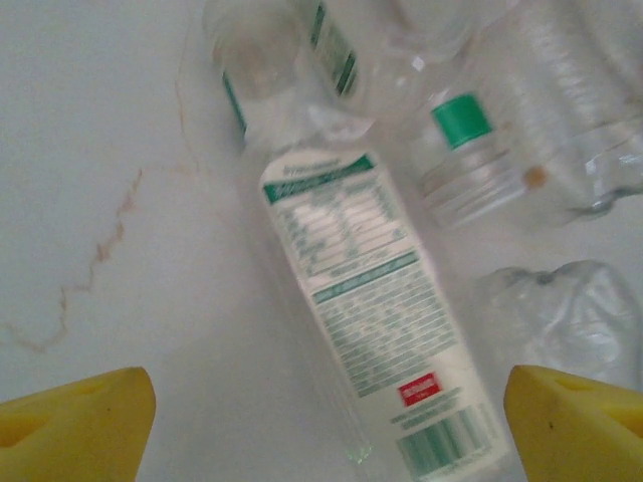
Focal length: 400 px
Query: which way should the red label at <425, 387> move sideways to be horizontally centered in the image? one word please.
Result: left
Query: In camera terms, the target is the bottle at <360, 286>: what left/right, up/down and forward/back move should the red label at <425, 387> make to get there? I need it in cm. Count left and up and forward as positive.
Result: (1.9, 3.0, 0.6)
